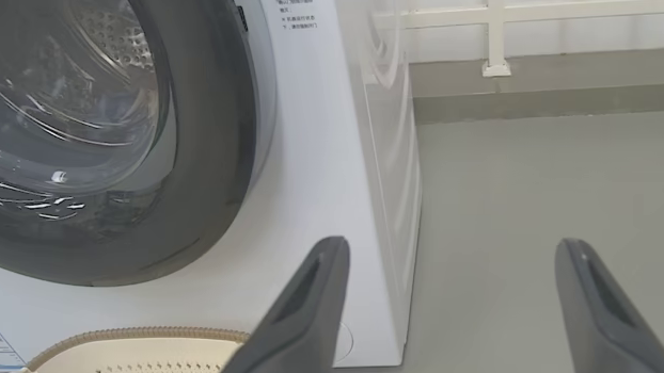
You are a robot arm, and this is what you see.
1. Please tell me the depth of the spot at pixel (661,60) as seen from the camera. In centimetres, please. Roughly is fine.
About 127 centimetres from the camera.
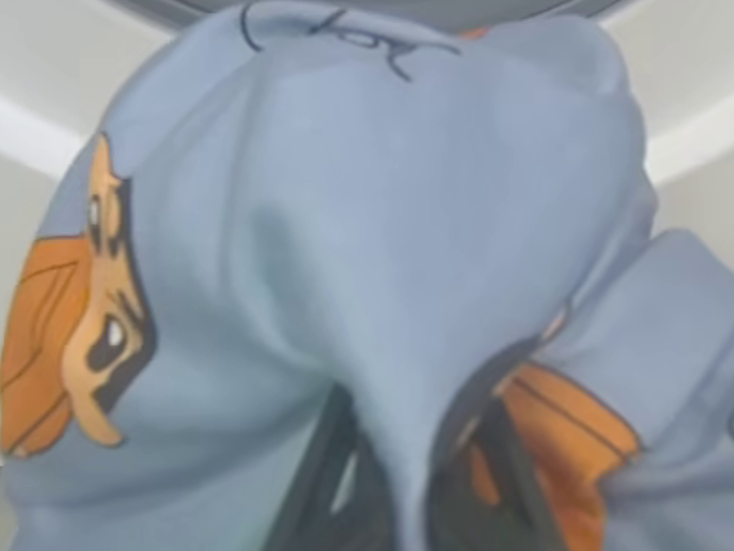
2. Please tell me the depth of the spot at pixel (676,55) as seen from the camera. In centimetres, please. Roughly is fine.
About 37 centimetres from the camera.
